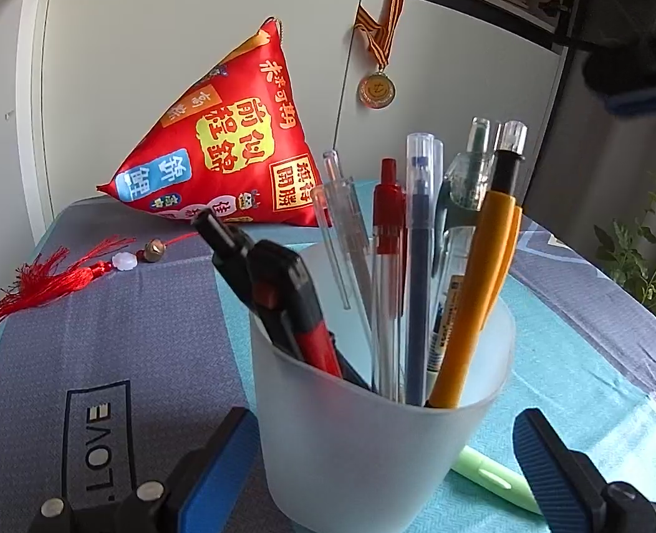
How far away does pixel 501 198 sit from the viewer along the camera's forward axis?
0.249ft

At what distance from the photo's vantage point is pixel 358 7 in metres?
0.547

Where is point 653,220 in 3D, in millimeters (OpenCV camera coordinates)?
(678, -123, 592)

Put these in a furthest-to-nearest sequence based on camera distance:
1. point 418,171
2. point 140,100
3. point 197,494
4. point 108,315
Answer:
point 140,100 → point 108,315 → point 418,171 → point 197,494

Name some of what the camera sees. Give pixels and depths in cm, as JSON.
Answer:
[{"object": "blue pen", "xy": [421, 254], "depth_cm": 9.5}, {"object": "medal", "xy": [377, 89], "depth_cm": 63.0}, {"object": "bench", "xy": [608, 341], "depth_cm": 25.0}, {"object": "red pen", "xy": [390, 229], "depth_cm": 10.0}, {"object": "red pyramid cushion", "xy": [227, 148], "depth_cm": 28.0}, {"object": "green pen", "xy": [492, 479], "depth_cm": 13.7}]

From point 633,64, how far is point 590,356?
0.233 metres

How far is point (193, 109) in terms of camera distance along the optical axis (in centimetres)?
27.0

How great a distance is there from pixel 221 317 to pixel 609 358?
0.286 m

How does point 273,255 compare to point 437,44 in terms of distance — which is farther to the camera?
point 437,44

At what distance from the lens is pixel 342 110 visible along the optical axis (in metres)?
0.647

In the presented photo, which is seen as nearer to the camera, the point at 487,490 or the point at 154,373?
the point at 487,490

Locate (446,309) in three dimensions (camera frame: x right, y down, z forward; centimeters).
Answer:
(3.1, 1.1, 9.6)

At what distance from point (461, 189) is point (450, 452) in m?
0.071

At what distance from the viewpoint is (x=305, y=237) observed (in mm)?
338

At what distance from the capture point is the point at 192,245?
30.6 cm

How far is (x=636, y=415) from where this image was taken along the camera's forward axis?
0.177m

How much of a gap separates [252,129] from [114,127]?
1.275ft

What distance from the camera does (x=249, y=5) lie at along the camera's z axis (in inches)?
19.45
